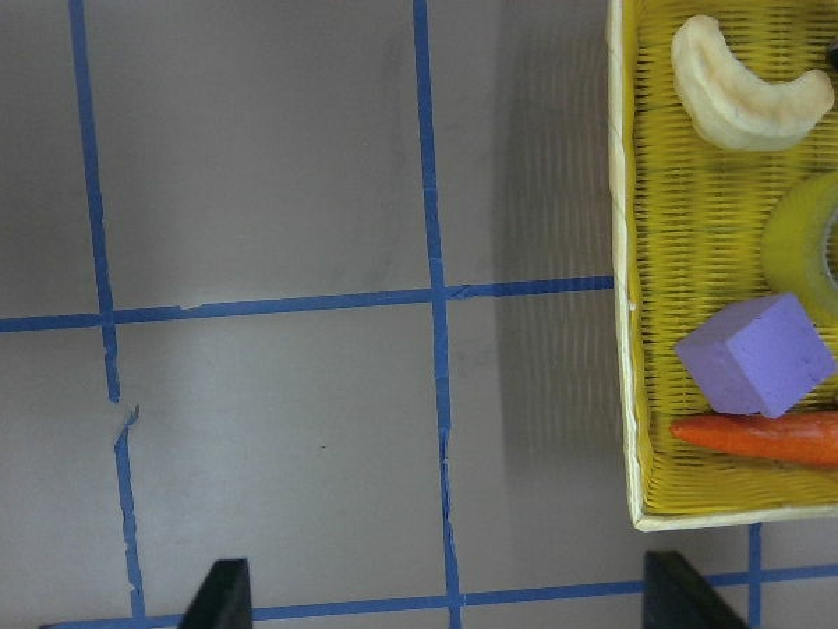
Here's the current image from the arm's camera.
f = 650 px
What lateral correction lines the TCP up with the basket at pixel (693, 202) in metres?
0.201 m to the right, roughly.
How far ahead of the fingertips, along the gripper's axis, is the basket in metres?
0.323 m along the approach axis.
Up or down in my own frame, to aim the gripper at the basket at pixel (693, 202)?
Move up.
